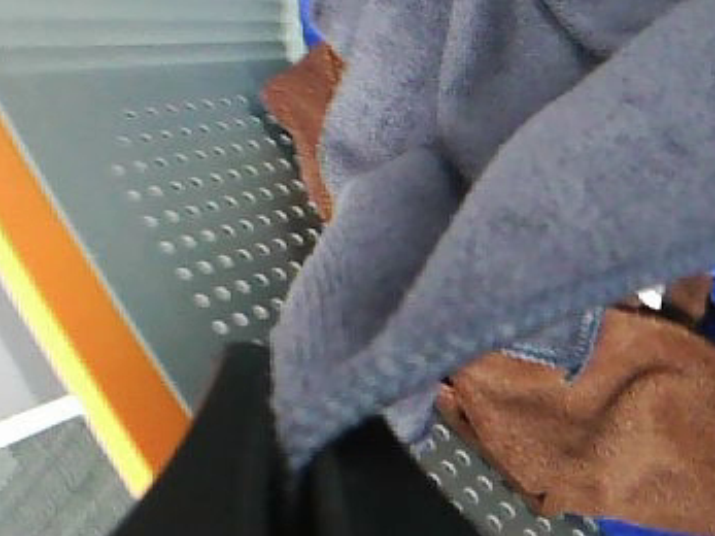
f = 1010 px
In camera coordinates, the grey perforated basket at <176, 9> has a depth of 40.0 centimetres.
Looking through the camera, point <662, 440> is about 33.2 centimetres away.
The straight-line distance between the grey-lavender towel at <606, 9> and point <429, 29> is 5.6 centimetres.
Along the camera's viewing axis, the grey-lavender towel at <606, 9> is 28.0 centimetres out.
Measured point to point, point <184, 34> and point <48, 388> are 15.5 centimetres apart.
